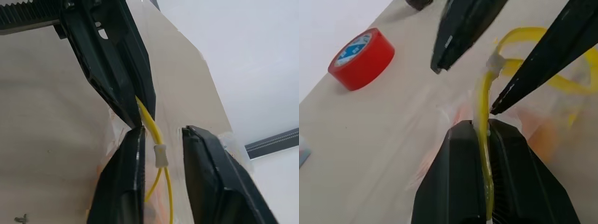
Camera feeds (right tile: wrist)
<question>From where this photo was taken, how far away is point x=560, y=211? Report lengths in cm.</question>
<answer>Depth: 6 cm.</answer>
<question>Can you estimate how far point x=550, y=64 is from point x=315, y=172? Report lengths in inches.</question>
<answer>My estimate is 13 in.</answer>
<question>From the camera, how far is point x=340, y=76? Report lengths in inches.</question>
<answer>18 in, roughly.</answer>
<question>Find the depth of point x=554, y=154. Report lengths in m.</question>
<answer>0.19 m, roughly.</answer>
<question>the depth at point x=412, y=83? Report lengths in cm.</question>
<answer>Maybe 37 cm.</answer>
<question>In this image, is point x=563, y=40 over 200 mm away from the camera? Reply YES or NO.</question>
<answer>NO</answer>
